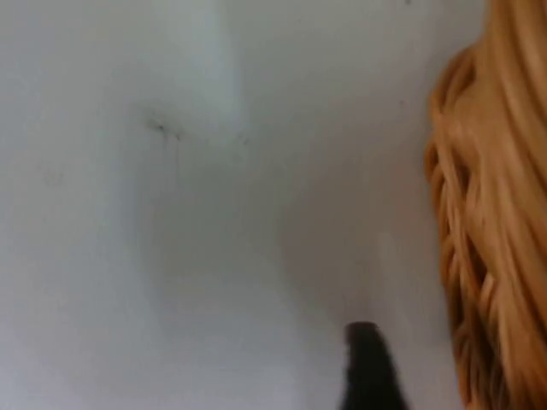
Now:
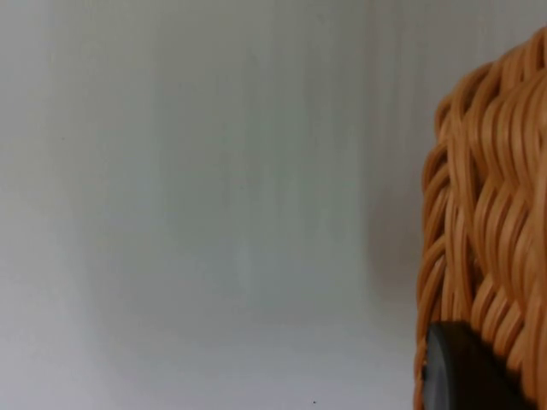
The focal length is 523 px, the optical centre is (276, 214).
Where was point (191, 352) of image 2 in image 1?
out of view
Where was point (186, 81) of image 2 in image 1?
out of view
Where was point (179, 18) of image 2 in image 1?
out of view
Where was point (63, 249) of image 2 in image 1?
out of view
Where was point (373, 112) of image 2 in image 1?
out of view
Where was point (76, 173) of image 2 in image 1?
out of view
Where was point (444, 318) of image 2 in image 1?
moved
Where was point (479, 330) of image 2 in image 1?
moved
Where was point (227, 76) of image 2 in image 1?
out of view
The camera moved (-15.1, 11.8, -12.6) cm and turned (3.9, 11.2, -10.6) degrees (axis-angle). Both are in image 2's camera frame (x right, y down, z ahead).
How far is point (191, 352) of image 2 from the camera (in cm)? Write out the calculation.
Same point in image 1: out of view, so can't triangulate
Estimated depth ≈ 21.1 cm
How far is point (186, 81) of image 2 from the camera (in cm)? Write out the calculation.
Same point in image 1: out of view, so can't triangulate
Estimated depth ≈ 19.2 cm
